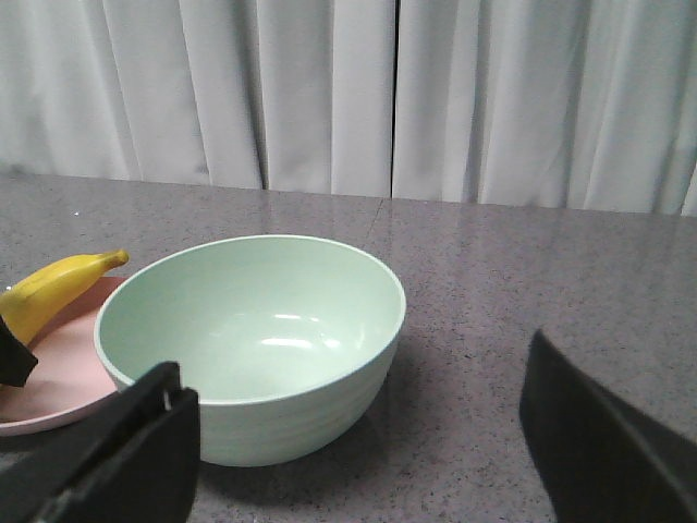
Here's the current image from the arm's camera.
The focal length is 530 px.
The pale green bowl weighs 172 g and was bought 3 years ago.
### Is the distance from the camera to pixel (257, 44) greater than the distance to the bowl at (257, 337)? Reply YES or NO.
YES

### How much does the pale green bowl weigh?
172 g

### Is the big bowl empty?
Yes, it looks empty.

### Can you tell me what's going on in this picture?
A pale green bowl sits on a dark speckled surface, with a pink plate holding a banana partly hidden behind it on the left. Light grey curtains hang in the background, and blurry dark gripper fingers reach in from the bottom corners.

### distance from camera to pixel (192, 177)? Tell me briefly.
841 millimetres from the camera.

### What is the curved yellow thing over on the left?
A banana

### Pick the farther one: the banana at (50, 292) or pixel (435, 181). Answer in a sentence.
It's pixel (435, 181).

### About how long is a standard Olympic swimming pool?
An Olympic swimming pool is 50 metres long.

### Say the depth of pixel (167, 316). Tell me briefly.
Approximately 405 millimetres.

